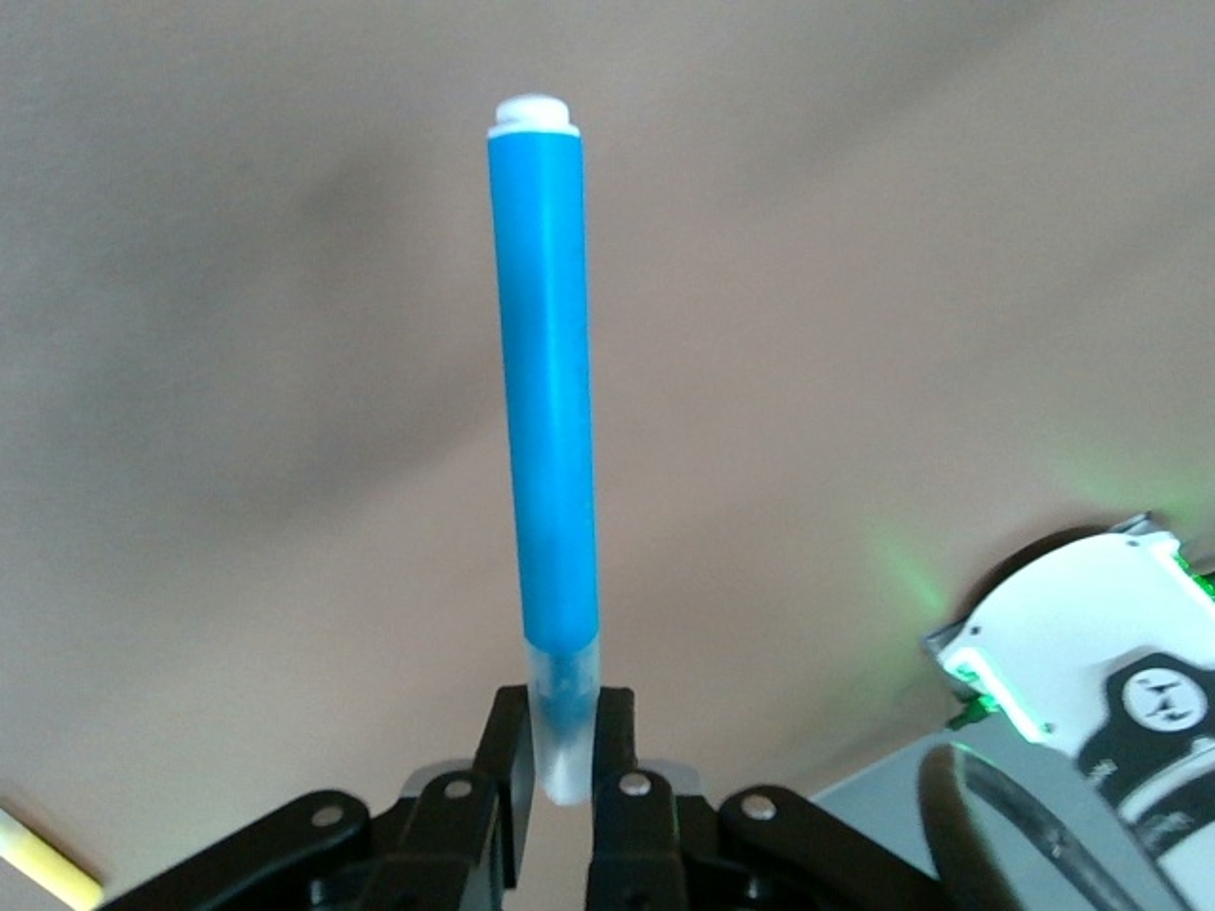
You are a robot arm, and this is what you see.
Query: Could you estimate how far the blue marker is from the camera?
a) 25.5 cm
b) 12.2 cm
Result: b
Query: What gripper opening do I need for the blue marker? I need it in cm.
Result: 1.4 cm
